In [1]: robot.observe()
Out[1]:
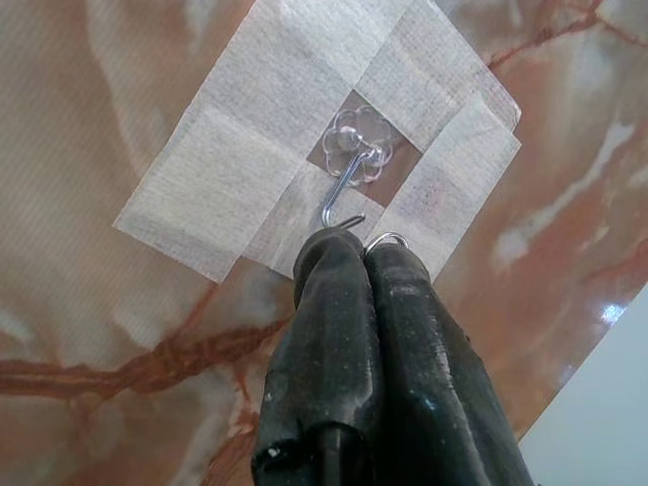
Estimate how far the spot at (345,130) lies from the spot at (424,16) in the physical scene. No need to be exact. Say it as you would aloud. Four centimetres.
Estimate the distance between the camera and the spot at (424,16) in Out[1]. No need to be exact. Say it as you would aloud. Eleven centimetres.
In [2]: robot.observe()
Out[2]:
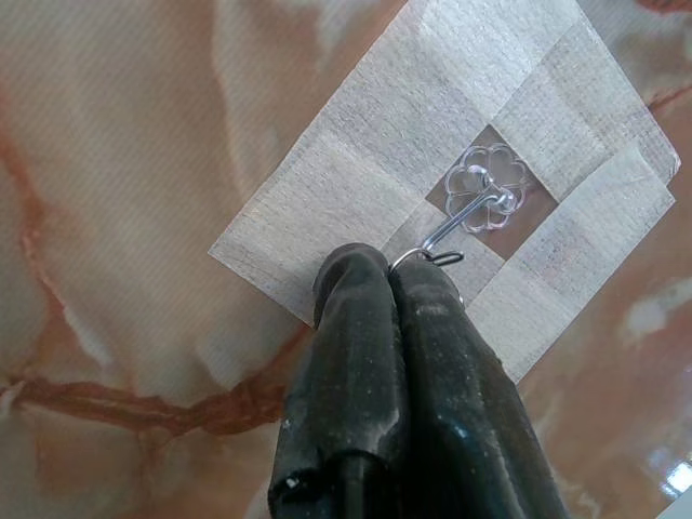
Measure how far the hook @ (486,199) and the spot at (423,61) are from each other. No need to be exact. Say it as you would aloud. Four centimetres.
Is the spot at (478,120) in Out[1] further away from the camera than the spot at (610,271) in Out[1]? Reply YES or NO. NO.
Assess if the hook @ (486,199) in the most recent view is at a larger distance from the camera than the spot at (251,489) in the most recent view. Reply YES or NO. NO.
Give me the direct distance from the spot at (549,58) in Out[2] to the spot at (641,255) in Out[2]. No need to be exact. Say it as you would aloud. Seven centimetres.
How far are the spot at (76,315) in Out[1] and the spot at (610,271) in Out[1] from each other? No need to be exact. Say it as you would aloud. Twenty-three centimetres.
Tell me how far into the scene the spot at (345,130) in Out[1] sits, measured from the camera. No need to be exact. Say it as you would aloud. Twelve centimetres.
